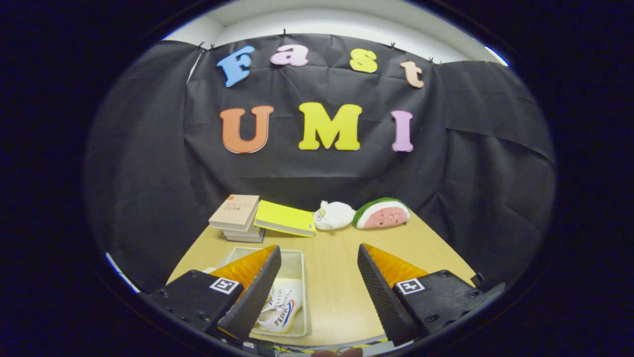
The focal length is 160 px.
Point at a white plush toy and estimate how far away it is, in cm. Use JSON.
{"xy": [333, 217], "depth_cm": 66.6}
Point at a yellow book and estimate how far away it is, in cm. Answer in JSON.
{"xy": [278, 217], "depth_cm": 61.7}
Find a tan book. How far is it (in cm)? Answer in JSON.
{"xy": [232, 217], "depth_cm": 52.5}
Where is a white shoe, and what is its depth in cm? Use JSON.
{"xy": [289, 295], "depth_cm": 32.5}
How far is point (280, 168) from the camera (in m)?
0.865
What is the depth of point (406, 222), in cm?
68.4
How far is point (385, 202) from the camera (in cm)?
67.5
